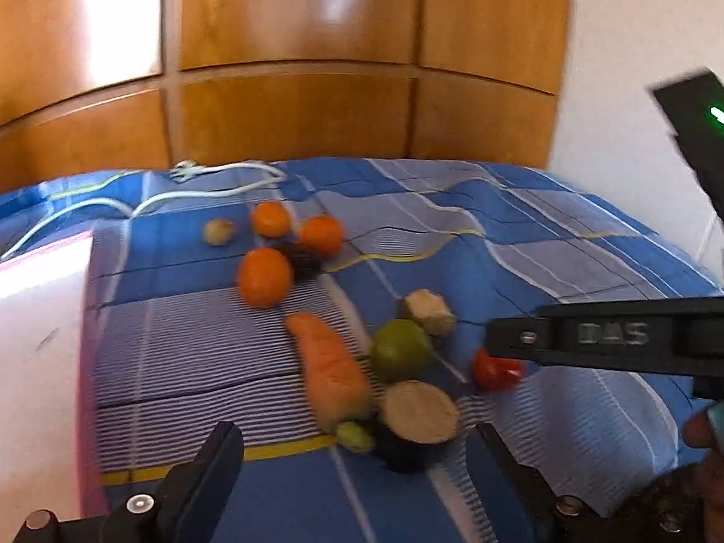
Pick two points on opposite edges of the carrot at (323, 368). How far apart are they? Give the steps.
True size ≈ 2.6 cm
Edges: (303, 375), (355, 358)
Size in the image = √((355 - 303)² + (375 - 358)²) = 55 px
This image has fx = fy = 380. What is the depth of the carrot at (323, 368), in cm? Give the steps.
Depth = focal length · true size / size in the image = 380 · 2.6 / 55 = 18.0 cm
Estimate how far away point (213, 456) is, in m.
0.09
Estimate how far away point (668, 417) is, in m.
0.18
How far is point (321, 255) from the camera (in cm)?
28.6
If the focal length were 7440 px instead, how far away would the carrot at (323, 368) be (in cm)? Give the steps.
Depth = focal length · true size / size in the image = 7440 · 2.6 / 55 = 351.7 cm
